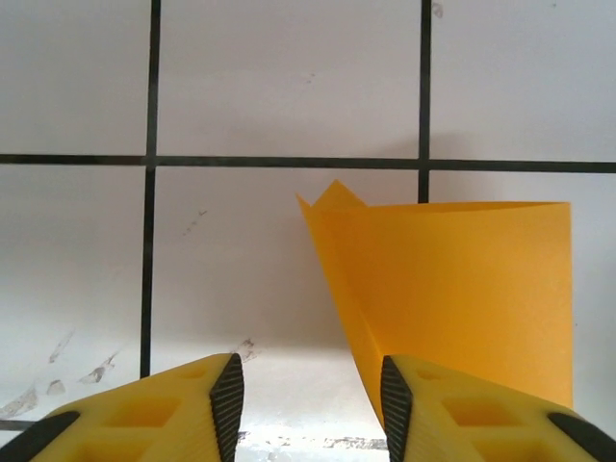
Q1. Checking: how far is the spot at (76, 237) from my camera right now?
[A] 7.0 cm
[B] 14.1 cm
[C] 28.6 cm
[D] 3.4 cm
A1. B

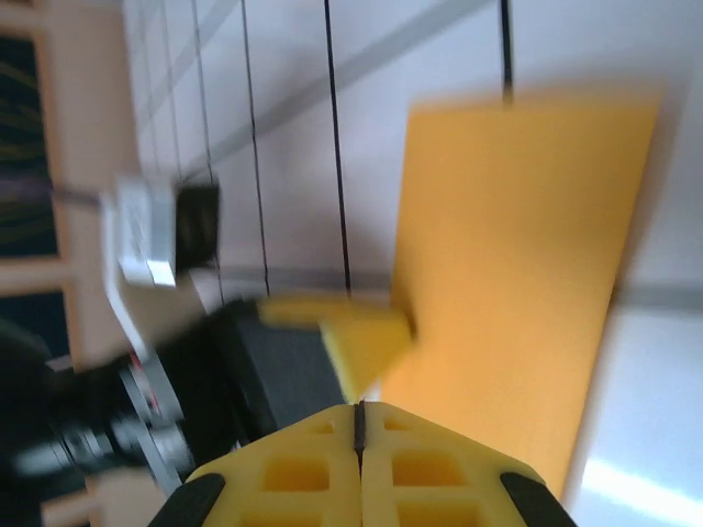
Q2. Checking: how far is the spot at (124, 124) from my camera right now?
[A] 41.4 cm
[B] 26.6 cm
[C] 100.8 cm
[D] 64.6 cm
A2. D

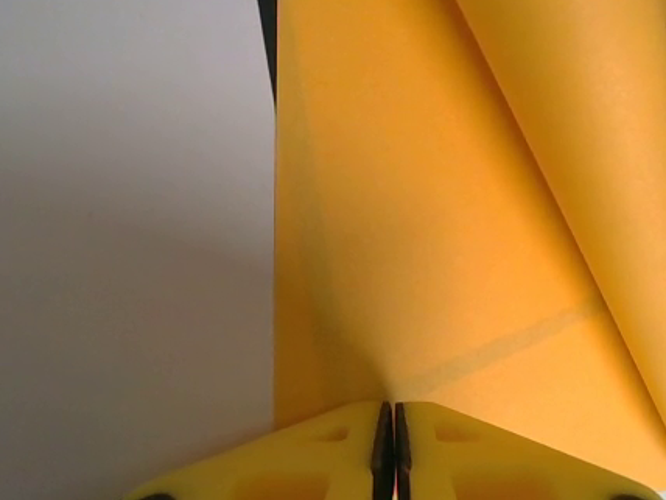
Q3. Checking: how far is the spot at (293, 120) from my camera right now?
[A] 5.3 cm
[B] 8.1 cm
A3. B

